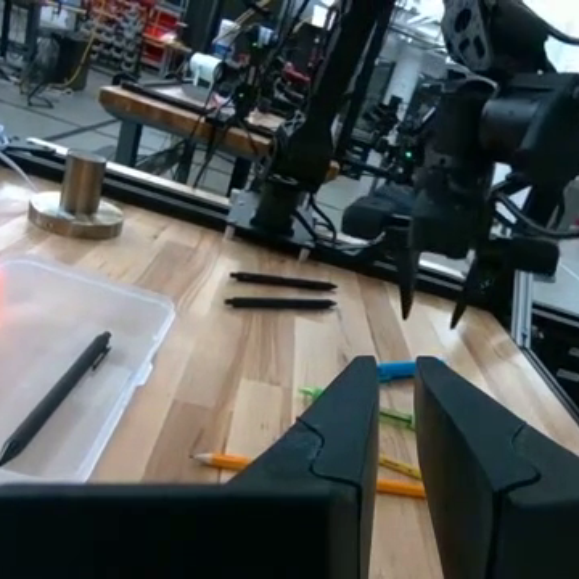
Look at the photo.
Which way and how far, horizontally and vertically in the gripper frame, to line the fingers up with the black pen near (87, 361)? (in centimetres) left 19.8 cm, down 11.3 cm
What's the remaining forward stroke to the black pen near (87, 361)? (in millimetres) 229 mm
